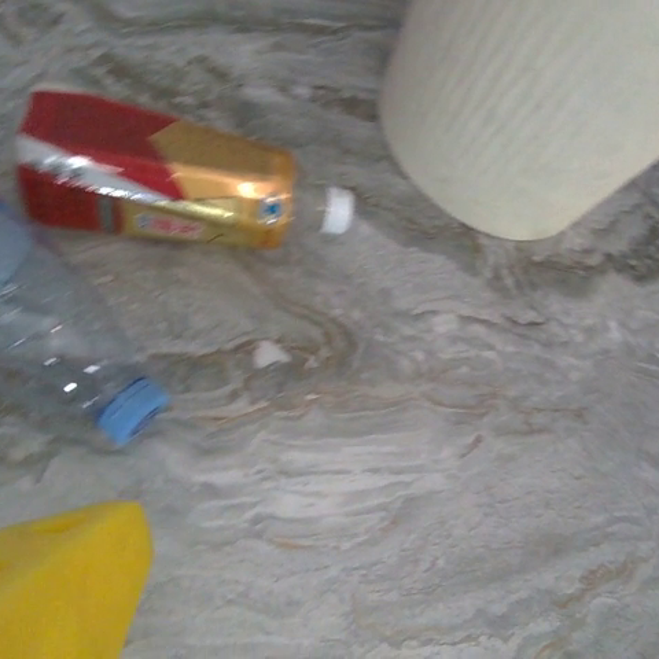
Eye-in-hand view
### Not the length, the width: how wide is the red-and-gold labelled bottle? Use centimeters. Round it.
7

